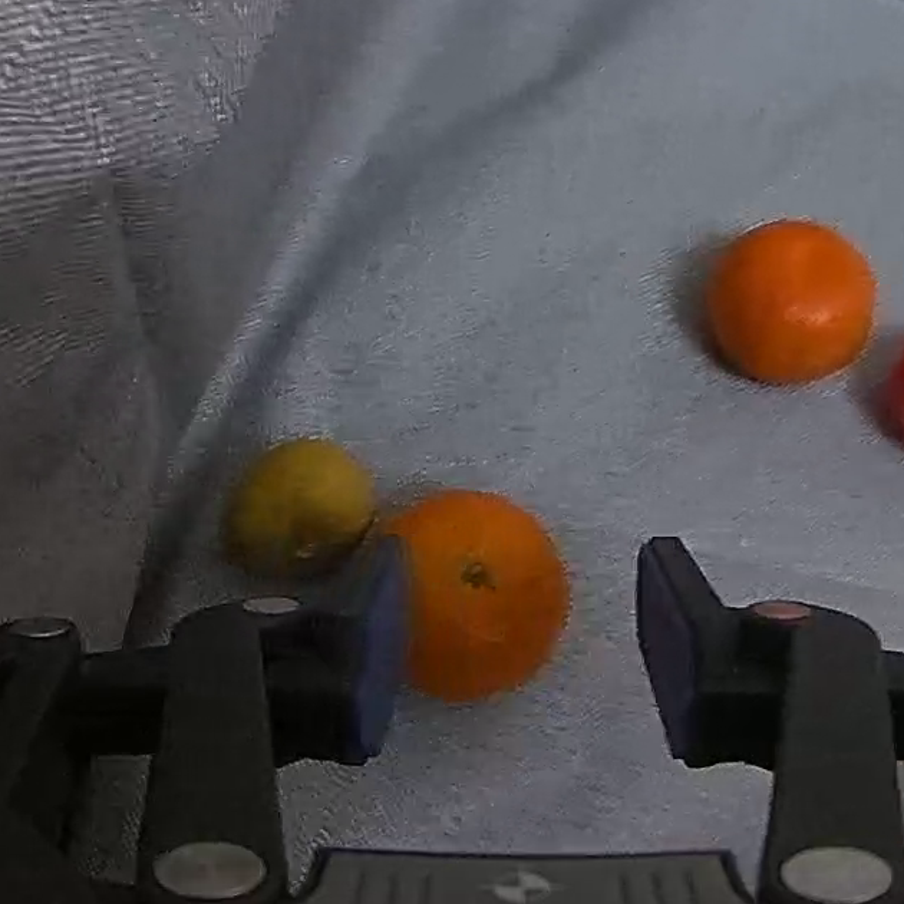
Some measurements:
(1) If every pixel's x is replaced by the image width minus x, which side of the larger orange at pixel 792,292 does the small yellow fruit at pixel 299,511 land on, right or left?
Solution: Right
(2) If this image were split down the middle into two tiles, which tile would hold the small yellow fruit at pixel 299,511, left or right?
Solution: Left
